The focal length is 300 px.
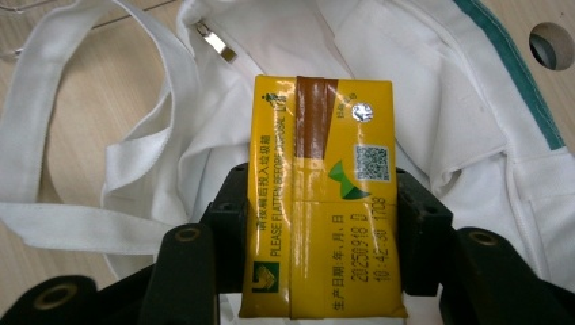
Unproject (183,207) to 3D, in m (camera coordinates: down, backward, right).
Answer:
(0.030, -0.193, -0.068)

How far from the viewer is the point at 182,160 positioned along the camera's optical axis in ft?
0.598

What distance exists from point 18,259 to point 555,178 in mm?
339

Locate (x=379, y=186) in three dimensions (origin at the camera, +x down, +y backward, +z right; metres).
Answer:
(0.007, -0.081, 0.025)

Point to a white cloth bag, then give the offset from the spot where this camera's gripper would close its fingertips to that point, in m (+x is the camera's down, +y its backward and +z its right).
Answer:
(461,136), offset (-0.023, -0.070, 0.100)

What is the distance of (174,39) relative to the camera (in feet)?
0.557

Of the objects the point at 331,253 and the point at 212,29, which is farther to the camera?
the point at 212,29

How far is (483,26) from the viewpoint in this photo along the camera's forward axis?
18.4cm

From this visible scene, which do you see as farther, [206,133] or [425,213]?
[206,133]

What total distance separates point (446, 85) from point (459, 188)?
0.069m

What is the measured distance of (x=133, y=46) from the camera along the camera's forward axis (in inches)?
8.74

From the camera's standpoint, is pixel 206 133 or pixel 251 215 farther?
pixel 206 133

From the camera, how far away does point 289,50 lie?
0.218 m

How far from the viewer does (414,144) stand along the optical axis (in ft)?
0.705

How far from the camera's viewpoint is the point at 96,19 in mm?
200

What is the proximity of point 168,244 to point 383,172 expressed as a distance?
0.057m

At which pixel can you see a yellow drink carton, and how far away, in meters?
(323, 203), 0.079 meters

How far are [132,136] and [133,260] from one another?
8.5 cm

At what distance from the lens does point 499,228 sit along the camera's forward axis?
0.617ft
